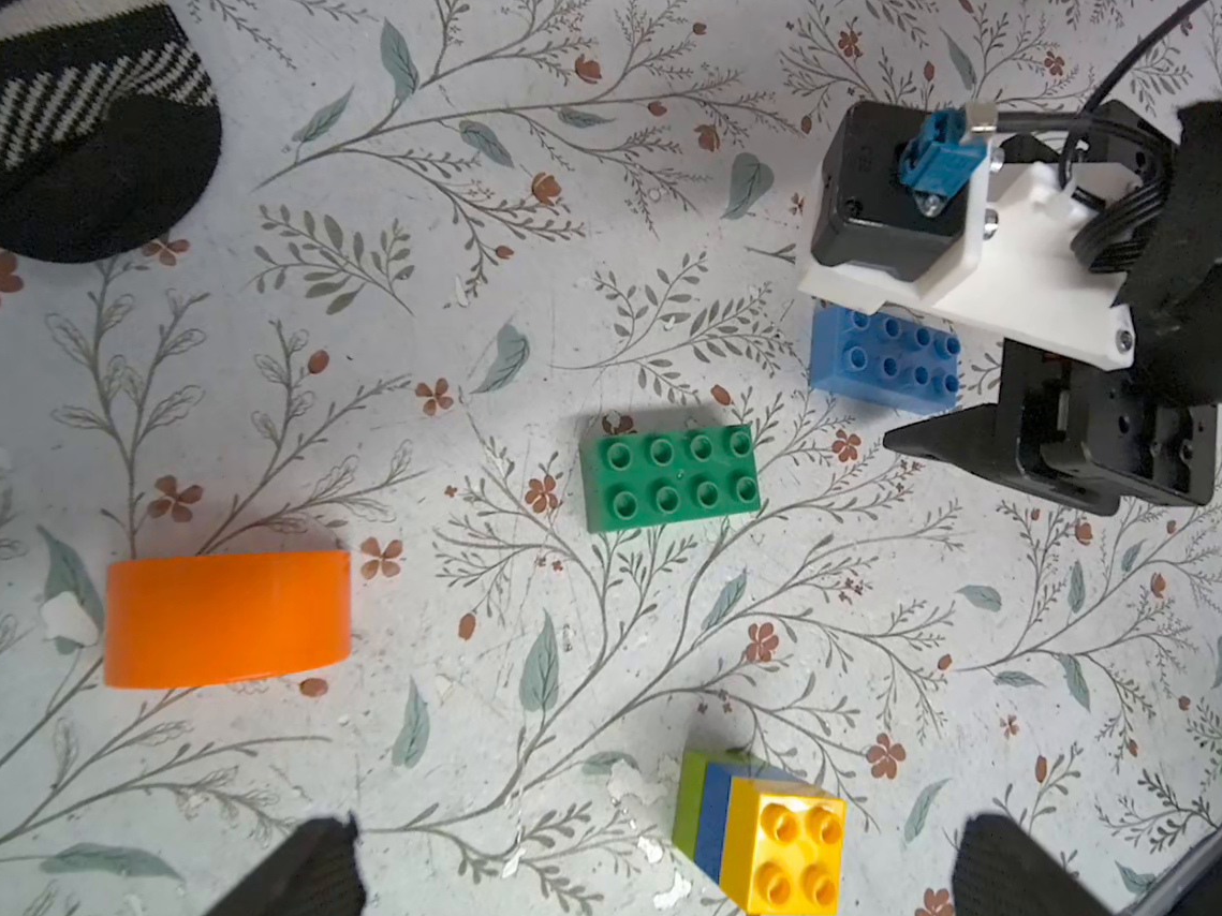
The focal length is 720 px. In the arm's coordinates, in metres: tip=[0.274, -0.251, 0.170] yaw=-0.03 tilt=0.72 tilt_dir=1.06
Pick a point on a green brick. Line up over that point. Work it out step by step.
Green brick: pixel (657, 477)
Where the gripper would land: (496, 681)
Gap right in the picture: about 0.051 m
Gap up in the picture: about 0.066 m
Picture right, in the arm's axes = (cos(yaw), sin(yaw)) = (cos(-0.03), sin(-0.03)) = (1.000, -0.030)
Picture up, in the arm's axes = (-sin(yaw), cos(yaw)) = (0.030, 1.000)
Move = gap right * picture right + gap up * picture up = 0.051 * (1.000, -0.030) + 0.066 * (0.030, 1.000) = (0.053, 0.064) m
Target = tip + move = (0.274, -0.251) + (0.053, 0.064) = (0.327, -0.187) m
Distance to move = sqrt(0.053^2 + 0.064^2) = 0.083 m
Lined up to begin with (within 0.02 m)? 0.083 >= 0.02, so no
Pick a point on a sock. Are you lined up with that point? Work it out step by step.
Sock: pixel (6, 13)
Where the gripper would land: (496, 681)
Gap right in the picture: about -0.147 m
Gap up in the picture: about 0.187 m
Picture right, in the arm's axes = (cos(yaw), sin(yaw)) = (cos(-0.03), sin(-0.03)) = (1.000, -0.030)
Picture up, in the arm's axes = (-sin(yaw), cos(yaw)) = (0.030, 1.000)
Move = gap right * picture right + gap up * picture up = -0.147 * (1.000, -0.030) + 0.187 * (0.030, 1.000) = (-0.141, 0.191) m
Target = tip + move = (0.274, -0.251) + (-0.141, 0.191) = (0.133, -0.060) m
Distance to move = sqrt((-0.141)^2 + 0.191^2) = 0.237 m
Lined up (within 0.02 m)? 0.237 >= 0.02, so no
